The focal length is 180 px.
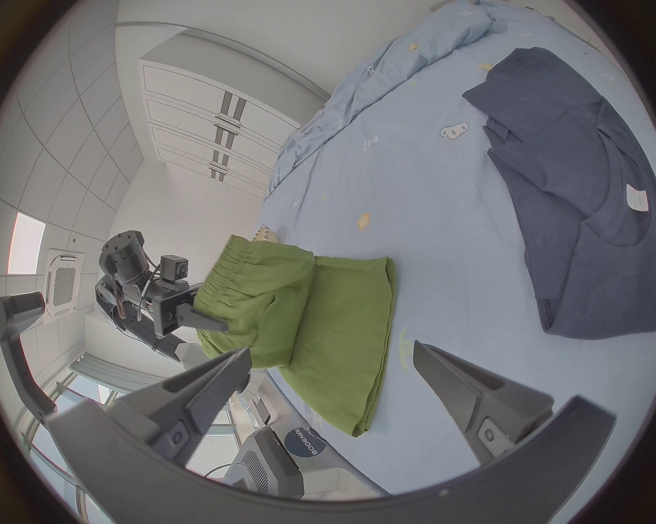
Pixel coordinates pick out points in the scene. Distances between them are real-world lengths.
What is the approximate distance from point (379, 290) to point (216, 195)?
287.2 cm

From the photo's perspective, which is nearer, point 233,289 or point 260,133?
point 233,289

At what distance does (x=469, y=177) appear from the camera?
0.185 meters

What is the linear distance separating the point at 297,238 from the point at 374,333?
1.351ft

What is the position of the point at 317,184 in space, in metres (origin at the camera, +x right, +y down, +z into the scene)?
(-0.034, -0.270, 0.580)

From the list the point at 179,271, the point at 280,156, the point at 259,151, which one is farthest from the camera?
the point at 259,151

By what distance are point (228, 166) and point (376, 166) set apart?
2132 mm

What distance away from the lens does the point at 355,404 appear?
0.696 feet

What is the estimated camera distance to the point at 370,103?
1.479 feet

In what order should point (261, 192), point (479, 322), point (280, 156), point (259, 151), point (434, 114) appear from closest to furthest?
point (479, 322), point (434, 114), point (280, 156), point (259, 151), point (261, 192)

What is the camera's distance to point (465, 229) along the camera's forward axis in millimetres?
181

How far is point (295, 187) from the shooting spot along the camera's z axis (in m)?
0.773

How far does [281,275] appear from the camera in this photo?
23.4 centimetres

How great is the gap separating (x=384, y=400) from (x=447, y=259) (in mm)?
202

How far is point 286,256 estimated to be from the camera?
23.9 cm

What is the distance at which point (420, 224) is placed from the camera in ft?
0.774

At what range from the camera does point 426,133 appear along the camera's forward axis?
260 millimetres

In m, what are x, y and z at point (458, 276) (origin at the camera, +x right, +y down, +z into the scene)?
(0.153, 0.016, 0.176)

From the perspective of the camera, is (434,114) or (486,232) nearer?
(486,232)

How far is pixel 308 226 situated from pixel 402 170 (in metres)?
0.319

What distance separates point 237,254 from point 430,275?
24.4 cm

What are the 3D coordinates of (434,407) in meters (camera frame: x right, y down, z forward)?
(0.121, 0.163, 0.145)

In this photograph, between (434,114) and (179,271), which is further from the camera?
(434,114)
